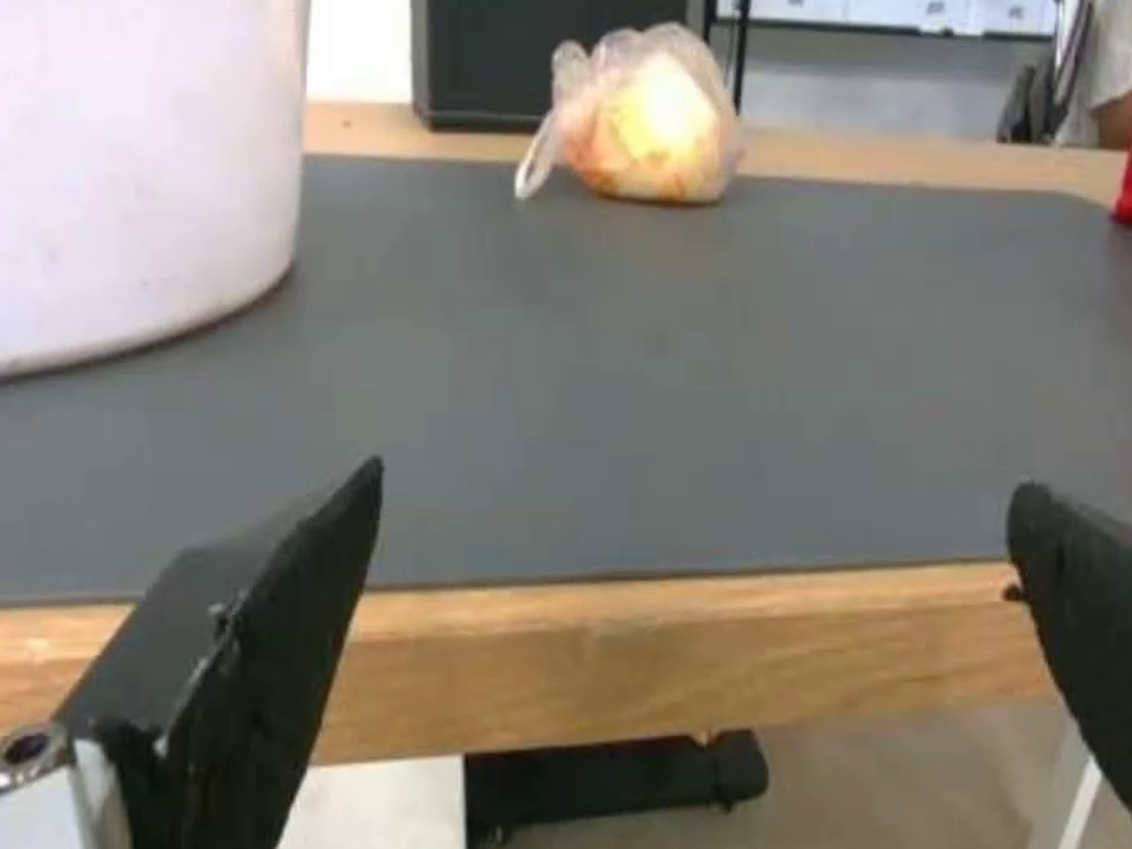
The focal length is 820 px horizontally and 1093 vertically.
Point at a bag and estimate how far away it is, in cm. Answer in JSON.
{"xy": [644, 125], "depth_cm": 42.7}
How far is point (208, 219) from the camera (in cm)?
22.0
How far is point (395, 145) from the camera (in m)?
0.54
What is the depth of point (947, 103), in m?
3.24
